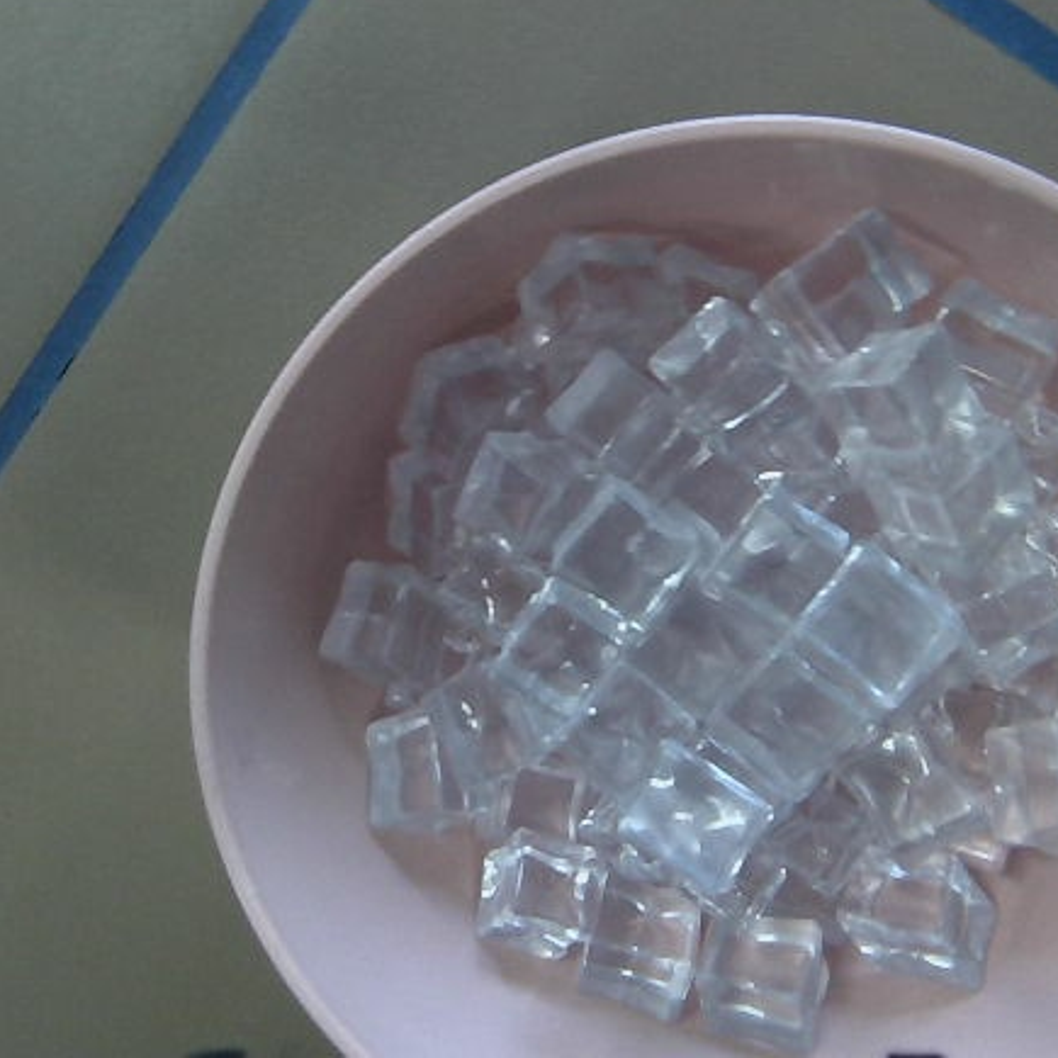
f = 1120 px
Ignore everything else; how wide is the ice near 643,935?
2.4 cm.
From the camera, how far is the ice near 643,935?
25.4 cm.
